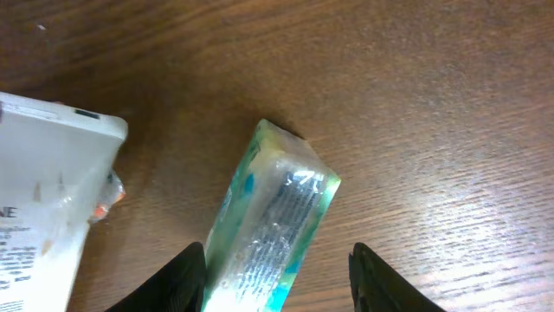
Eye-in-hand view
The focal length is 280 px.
Would you say the point at <64, 62> sits under 20 cm away from the camera? Yes or no? yes
I want to know how far the point at <233, 50> is from the camera. 12.7 cm
What's the depth to the point at <74, 223>? 11.4 cm
